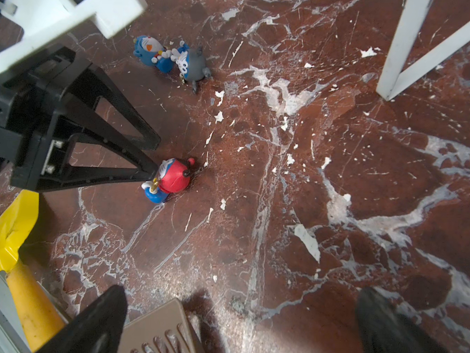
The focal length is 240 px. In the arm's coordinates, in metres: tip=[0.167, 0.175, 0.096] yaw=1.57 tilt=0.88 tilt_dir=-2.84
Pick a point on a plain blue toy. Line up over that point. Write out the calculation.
Plain blue toy: at (147, 49)
Where the gripper would land: (276, 277)
Offset right in the image ≈ -0.124 m
Offset up in the image ≈ 0.217 m
Image right, in the arm's axes = (cos(yaw), sin(yaw)) = (cos(1.57), sin(1.57)) = (0.001, 1.000)
Image up, in the arm's axes = (-sin(yaw), cos(yaw)) = (-1.000, 0.001)
Move = offset right × image right + offset up × image up = -0.124 × (0.001, 1.000) + 0.217 × (-1.000, 0.001) = (-0.217, -0.124) m
Target = tip + move = (0.167, 0.175) + (-0.217, -0.124) = (-0.050, 0.051) m
Length of the move = √((-0.217)² + (-0.124)²) = 0.250 m
Lined up to begin with (within 0.02 m)? 0.250 ≥ 0.02, so no
